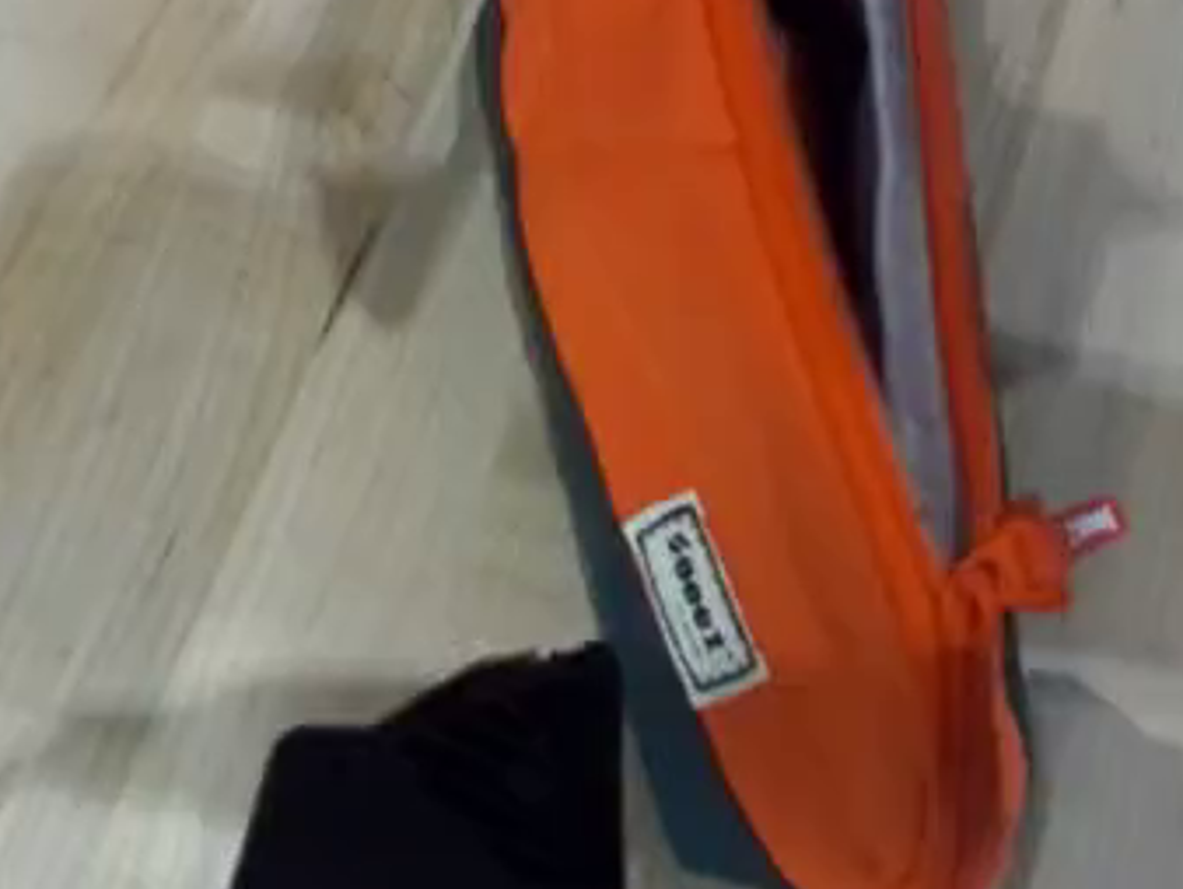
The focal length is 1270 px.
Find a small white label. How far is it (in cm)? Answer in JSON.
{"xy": [684, 572], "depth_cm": 22.5}
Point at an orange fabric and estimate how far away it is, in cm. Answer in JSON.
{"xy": [666, 215], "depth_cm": 20.5}
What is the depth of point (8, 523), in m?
0.263
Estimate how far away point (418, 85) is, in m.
0.295
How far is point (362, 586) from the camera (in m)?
0.268
